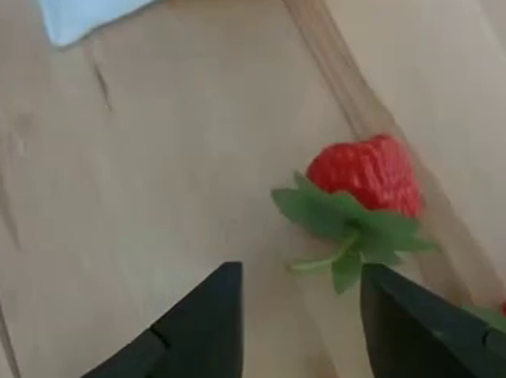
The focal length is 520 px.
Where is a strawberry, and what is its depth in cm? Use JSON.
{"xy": [362, 181], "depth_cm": 13.0}
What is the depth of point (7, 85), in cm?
16.0
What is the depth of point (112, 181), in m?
0.155
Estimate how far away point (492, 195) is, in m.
0.150
